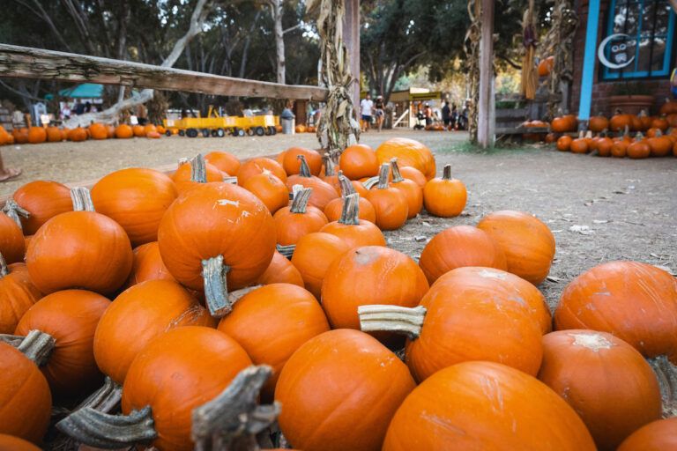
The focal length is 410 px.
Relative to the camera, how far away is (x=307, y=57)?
32656 mm

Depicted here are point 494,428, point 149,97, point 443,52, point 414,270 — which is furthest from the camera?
point 443,52

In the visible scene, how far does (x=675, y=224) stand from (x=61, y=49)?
1044 inches

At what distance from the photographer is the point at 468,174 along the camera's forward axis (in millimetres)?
6598

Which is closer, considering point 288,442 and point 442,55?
point 288,442

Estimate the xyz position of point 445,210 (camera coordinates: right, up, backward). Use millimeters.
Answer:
(997, 144, -3770)

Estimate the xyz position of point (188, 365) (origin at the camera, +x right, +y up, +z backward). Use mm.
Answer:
(-390, -363, -1052)

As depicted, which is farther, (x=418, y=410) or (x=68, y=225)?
(x=68, y=225)

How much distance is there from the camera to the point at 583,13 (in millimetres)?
10852

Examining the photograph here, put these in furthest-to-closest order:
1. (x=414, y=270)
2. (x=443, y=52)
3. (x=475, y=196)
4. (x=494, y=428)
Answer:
(x=443, y=52) > (x=475, y=196) > (x=414, y=270) > (x=494, y=428)

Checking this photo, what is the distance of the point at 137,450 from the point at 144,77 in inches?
133

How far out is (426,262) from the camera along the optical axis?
6.40 feet

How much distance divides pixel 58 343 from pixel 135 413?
607 millimetres

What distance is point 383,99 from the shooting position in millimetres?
28812

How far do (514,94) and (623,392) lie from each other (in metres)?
11.8

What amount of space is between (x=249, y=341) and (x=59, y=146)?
1201 centimetres

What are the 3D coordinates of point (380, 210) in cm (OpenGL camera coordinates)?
(34, 12, -326)

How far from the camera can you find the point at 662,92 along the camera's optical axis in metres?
10.1

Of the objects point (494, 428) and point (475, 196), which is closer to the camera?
point (494, 428)

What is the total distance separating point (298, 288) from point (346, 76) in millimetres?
4421

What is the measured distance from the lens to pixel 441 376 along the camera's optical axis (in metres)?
0.94

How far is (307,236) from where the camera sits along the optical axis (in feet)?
6.73

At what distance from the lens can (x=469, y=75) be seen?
9.89 metres
